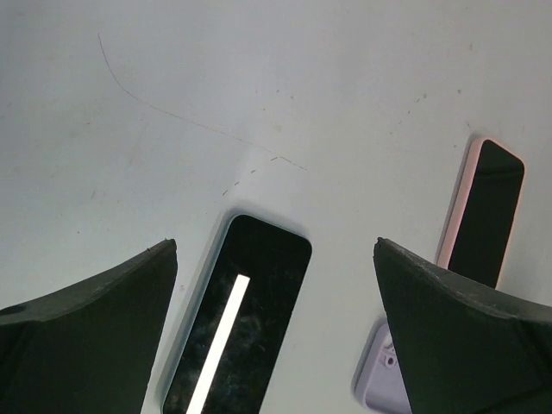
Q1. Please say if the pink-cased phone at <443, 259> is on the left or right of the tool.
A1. right

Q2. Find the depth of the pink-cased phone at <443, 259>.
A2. 12.3 inches

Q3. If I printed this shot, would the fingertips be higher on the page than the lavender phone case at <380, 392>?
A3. yes

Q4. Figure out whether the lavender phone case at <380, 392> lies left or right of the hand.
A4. right

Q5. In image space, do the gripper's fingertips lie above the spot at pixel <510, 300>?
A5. yes

